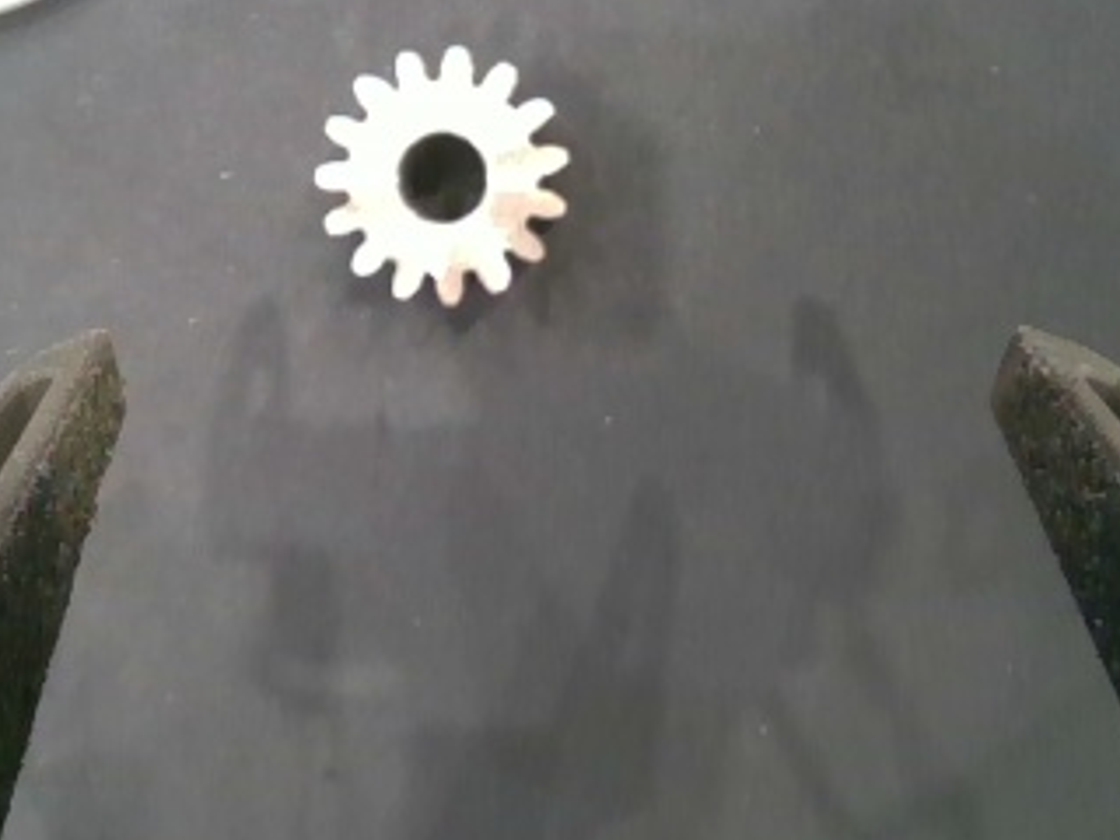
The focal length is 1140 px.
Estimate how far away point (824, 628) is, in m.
0.23
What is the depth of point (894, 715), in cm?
22.8
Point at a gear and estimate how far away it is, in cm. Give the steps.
Pixel: (442, 169)
Edge pixels: (393, 275), (499, 63)
Apparent size = sqrt((499 - 393)^2 + (275 - 63)^2) = 237 px
Real size: about 3.9 cm
Distance from the camera = focal length * real size / apparent size = 1140 * 3.9 / 237 = 18.8 cm
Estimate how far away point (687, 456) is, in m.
0.22
